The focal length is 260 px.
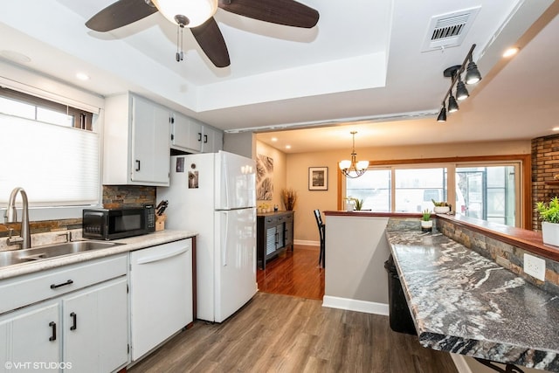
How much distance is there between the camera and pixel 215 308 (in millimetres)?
2631

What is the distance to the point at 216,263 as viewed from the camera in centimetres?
265

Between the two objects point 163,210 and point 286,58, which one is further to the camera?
point 163,210

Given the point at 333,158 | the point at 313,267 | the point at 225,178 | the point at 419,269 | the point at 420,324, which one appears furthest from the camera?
the point at 333,158

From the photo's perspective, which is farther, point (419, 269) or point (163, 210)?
point (163, 210)

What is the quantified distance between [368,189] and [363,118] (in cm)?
340

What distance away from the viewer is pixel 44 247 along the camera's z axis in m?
1.88

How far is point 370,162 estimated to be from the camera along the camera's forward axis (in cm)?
599

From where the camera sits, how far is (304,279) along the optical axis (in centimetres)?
404

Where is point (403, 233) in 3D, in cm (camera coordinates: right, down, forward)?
(126, 48, 266)

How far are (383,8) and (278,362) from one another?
2.63 m

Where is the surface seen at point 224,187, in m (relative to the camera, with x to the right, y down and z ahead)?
(-0.56, 0.01, 2.70)

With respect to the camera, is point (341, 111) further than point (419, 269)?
Yes

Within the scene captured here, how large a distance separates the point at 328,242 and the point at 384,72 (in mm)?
1912

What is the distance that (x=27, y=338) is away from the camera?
1387 millimetres

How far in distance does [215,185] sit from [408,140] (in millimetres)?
4141

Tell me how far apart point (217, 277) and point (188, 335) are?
56 cm

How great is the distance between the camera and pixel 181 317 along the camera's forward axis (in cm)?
242

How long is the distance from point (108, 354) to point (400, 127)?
14.5 ft

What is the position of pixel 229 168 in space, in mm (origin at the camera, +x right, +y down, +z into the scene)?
(-534, -195, 2781)

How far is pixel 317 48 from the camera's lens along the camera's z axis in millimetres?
2139

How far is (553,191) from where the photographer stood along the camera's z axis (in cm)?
462

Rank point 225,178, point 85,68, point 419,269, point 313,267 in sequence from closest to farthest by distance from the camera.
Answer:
1. point 419,269
2. point 85,68
3. point 225,178
4. point 313,267
